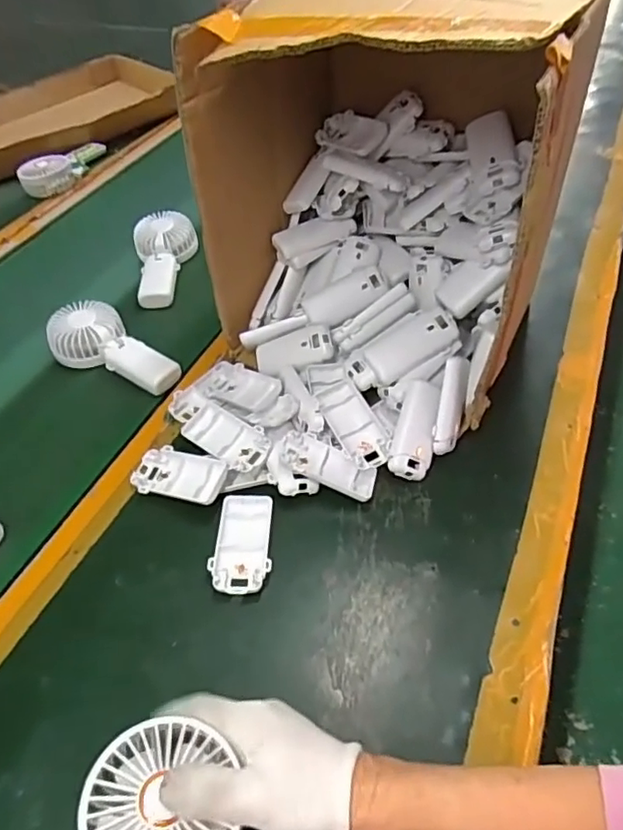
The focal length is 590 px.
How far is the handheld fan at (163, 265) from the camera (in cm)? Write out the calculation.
Opposite edges: (163, 210), (169, 307)
Real span ≈ 13.4 cm
Span in the image = √((169 − 163)² + (307 − 210)²) = 97 px
Depth = focal length × real span ÷ span in the image = 590 × 13.4 ÷ 97 = 81.5 cm
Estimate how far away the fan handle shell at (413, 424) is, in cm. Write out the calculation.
Opposite edges: (428, 381), (405, 478)
Real span ≈ 9.6 cm
Span in the image = √((428 − 405)² + (478 − 381)²) = 100 px
Depth = focal length × real span ÷ span in the image = 590 × 9.6 ÷ 100 = 56.6 cm
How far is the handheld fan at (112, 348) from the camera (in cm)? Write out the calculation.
Opposite edges: (46, 324), (181, 369)
Real span ≈ 16.8 cm
Span in the image = √((181 − 46)² + (369 − 324)²) = 142 px
Depth = focal length × real span ÷ span in the image = 590 × 16.8 ÷ 142 = 69.8 cm
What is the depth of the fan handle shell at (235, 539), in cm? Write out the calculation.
Opposite edges: (241, 495), (239, 595)
Real span ≈ 8.9 cm
Span in the image = √((241 − 239)² + (595 − 495)²) = 100 px
Depth = focal length × real span ÷ span in the image = 590 × 8.9 ÷ 100 = 52.5 cm
